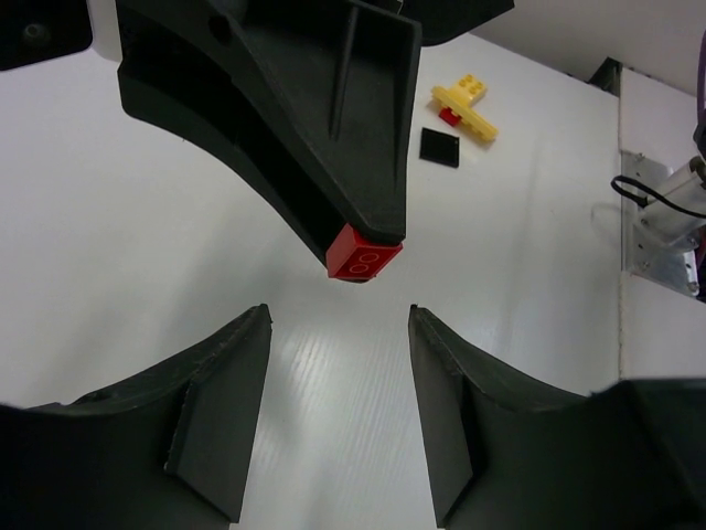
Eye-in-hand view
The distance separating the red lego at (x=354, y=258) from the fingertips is three centimetres.
